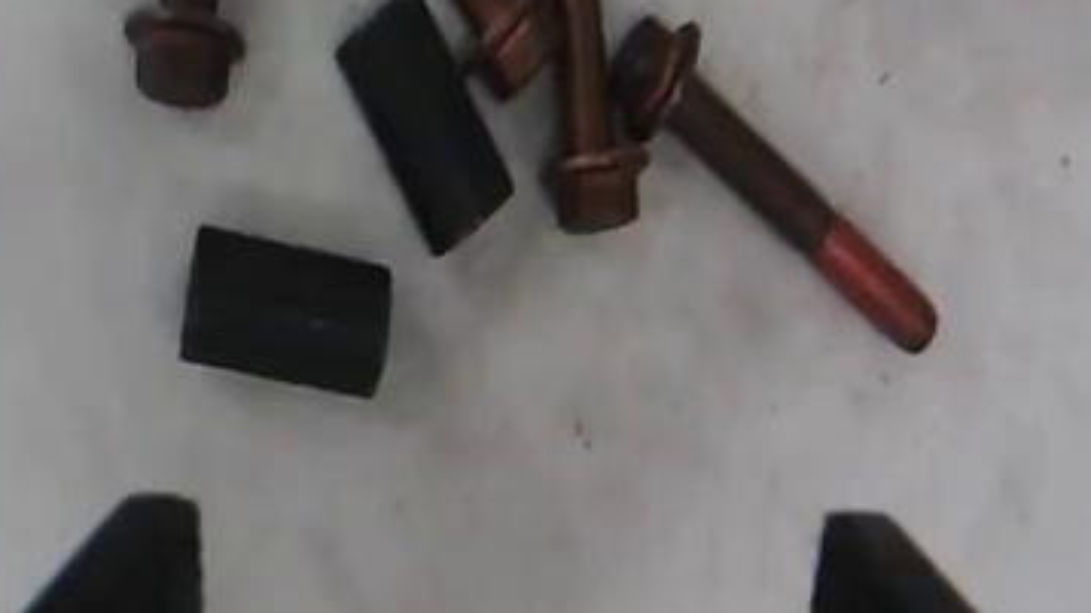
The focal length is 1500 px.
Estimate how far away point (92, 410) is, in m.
0.230
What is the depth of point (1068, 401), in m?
0.272
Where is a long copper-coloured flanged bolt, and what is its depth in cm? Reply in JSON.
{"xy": [659, 89], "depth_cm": 24.0}
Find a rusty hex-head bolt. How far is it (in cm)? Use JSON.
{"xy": [184, 44], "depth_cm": 22.0}
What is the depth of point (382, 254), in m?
0.241
